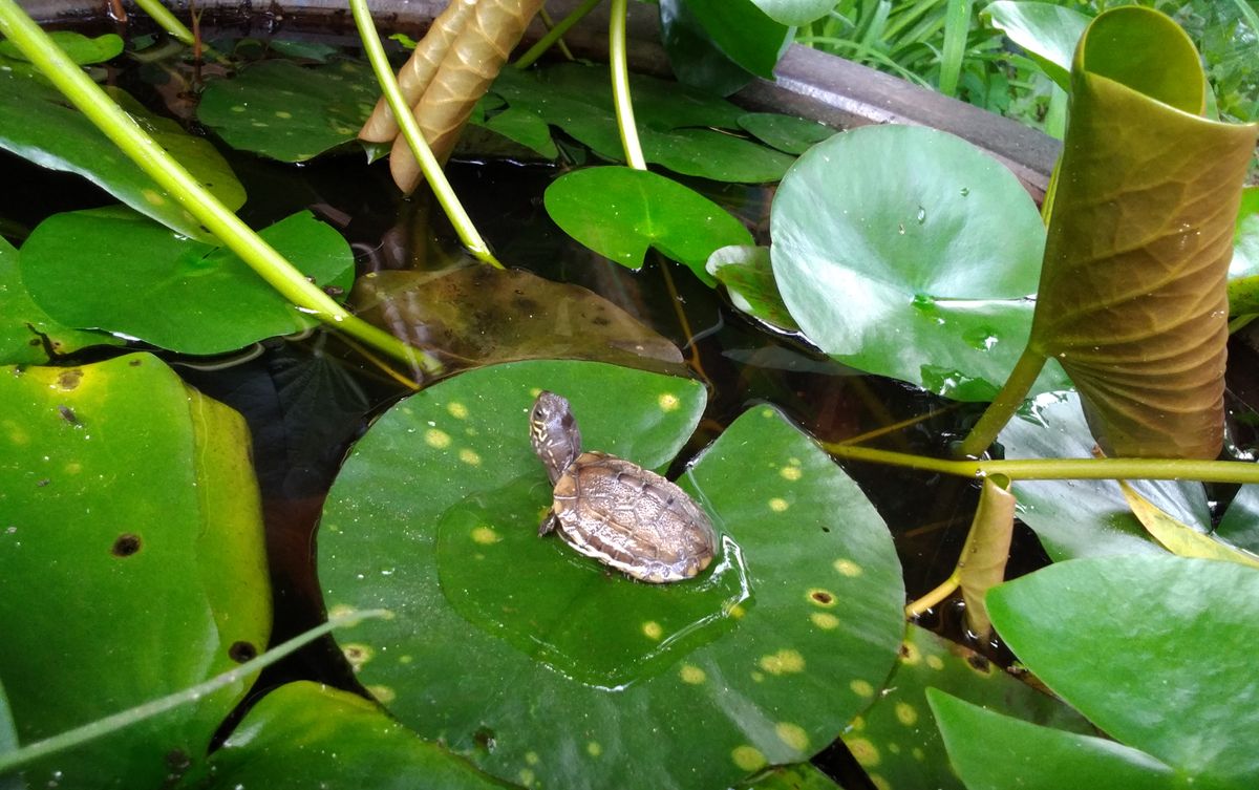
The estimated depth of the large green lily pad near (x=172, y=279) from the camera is 0.26 m.
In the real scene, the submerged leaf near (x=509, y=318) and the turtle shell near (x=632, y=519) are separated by 0.09 m, point to point.
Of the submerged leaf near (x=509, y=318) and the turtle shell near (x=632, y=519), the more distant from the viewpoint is the submerged leaf.
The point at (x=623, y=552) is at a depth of 0.21 m.
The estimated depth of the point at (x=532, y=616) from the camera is 0.20 m.
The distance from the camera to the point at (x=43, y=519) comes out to 0.19 m.
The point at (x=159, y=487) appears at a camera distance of 0.20 m.
